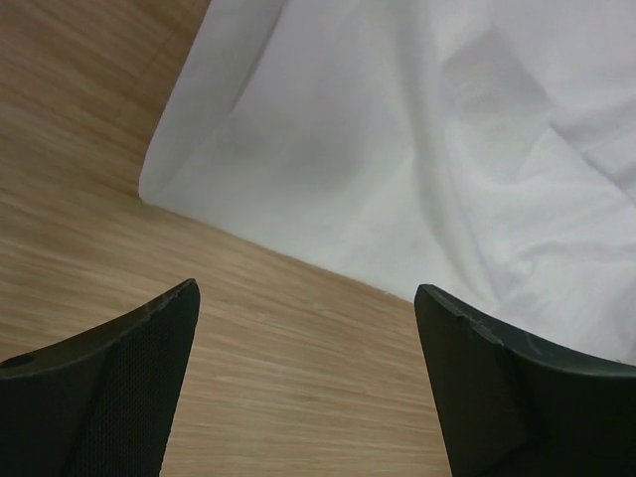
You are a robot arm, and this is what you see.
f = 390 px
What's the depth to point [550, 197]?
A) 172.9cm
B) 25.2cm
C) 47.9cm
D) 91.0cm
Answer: B)
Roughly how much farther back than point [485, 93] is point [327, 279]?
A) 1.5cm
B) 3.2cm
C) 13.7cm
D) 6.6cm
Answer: B)
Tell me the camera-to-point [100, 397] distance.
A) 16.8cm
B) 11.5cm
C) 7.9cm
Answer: C)
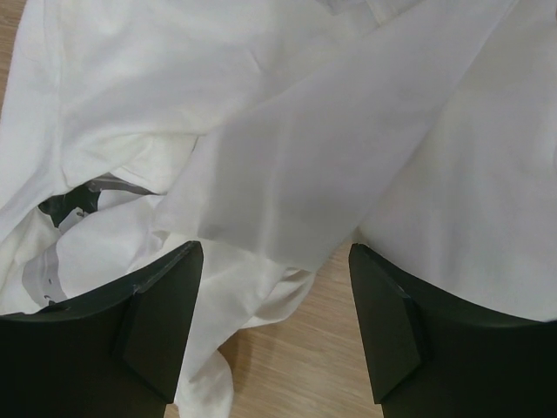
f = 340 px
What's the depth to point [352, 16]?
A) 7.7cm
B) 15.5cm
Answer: B)
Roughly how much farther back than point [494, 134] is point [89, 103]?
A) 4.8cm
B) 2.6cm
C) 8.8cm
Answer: A)
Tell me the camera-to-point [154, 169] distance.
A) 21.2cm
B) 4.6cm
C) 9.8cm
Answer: A)
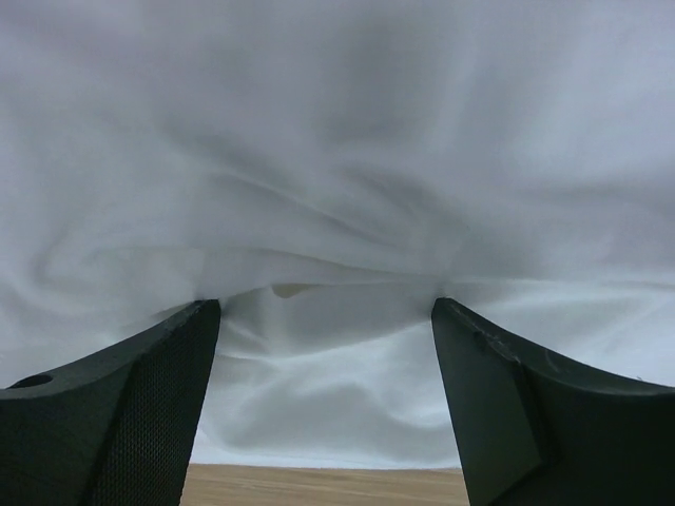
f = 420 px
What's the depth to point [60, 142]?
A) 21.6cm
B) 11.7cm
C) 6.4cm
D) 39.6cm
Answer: B)
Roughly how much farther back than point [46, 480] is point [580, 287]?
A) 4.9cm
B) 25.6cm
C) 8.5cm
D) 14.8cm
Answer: C)
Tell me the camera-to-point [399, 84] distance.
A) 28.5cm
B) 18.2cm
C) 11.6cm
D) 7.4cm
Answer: C)
